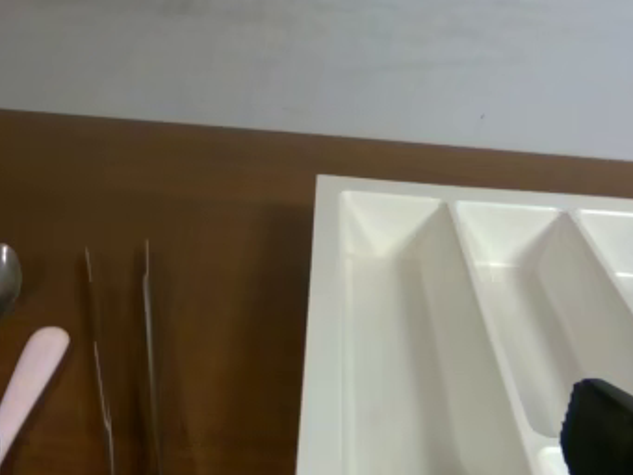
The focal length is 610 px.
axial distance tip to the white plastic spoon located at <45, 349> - 19.2 centimeters.
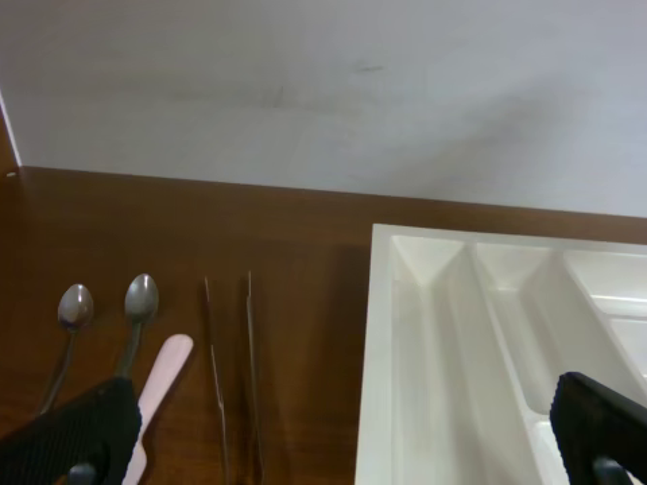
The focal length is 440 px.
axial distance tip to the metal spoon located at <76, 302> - 23.2 centimeters.
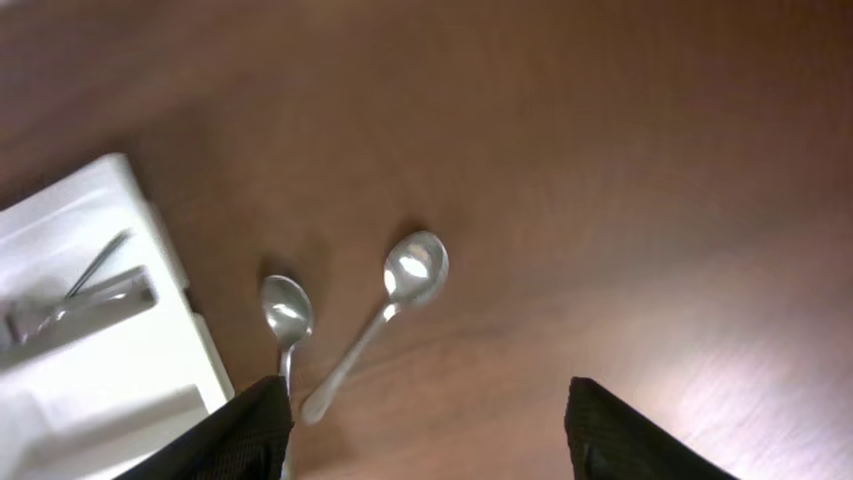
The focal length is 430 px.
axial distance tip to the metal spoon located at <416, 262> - 22.3 centimeters.
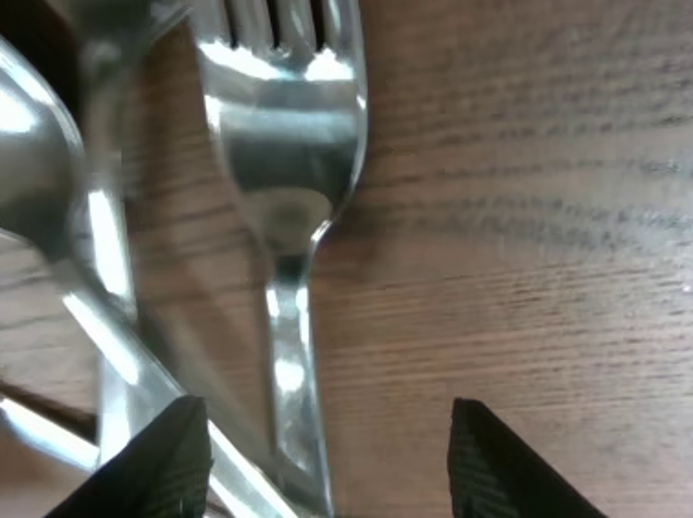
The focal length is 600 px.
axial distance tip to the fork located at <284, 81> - 2.1 centimeters.
